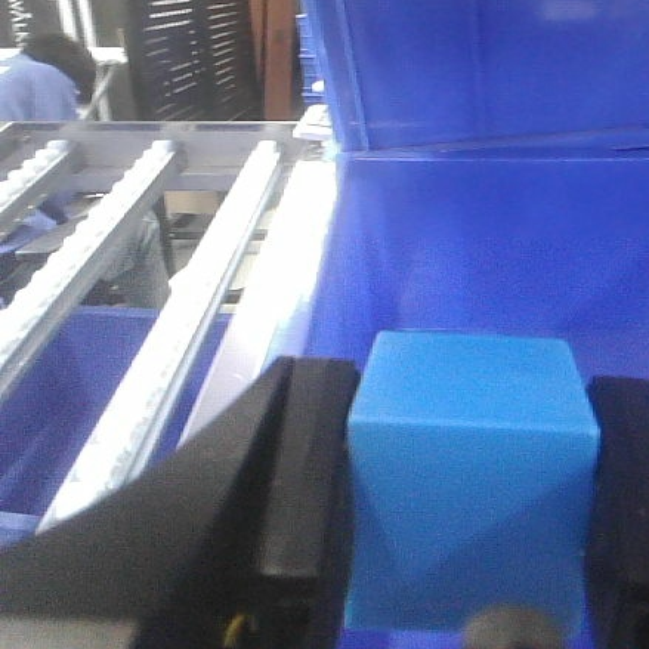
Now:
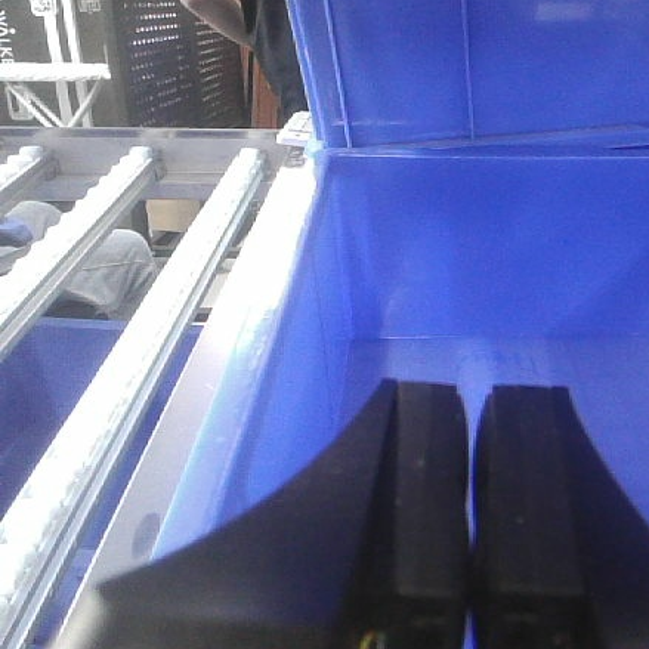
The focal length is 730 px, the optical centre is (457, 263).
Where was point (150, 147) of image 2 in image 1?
[171, 140]
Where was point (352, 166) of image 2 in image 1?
[371, 169]
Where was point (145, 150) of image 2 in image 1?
[167, 143]
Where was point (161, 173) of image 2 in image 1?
[184, 165]
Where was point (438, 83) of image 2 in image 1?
[451, 89]
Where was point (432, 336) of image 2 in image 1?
[446, 328]
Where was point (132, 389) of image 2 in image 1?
[166, 379]
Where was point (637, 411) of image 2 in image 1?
hidden
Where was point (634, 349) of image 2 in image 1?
[640, 340]
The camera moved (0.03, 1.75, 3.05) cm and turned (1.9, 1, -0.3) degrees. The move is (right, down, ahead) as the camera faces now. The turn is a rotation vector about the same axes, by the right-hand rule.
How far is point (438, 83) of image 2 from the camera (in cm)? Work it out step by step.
Match in image 1: (451, 89)
Lens distortion: small
Without the rotation = (451, 89) rotated by (-1.9, -1, 0.3) degrees = (439, 114)
Parallax in y = 114 - 83 = 31 px
Pixels from centre = 114 - 263 = -149 px
Depth = (focal length * move down - pixels from centre * move ahead) / parallax = (730 * 1.75 - (-149) * 3.05) / 31 = (1277.5 - (-454.45)) / 31 = 1731.95 / 31 = 55.9 cm
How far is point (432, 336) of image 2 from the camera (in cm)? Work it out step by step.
Match in image 1: (446, 328)
Lens distortion: small
Without the rotation = (446, 328) rotated by (-1.9, -1, 0.3) degrees = (433, 352)
Parallax in y = 352 - 336 = 16 px
Pixels from centre = 352 - 263 = 89 px
Depth = (focal length * move down - pixels from centre * move ahead) / parallax = (730 * 1.75 - 89 * 3.05) / 16 = (1277.5 - 271.45) / 16 = 1006.05 / 16 = 62.9 cm
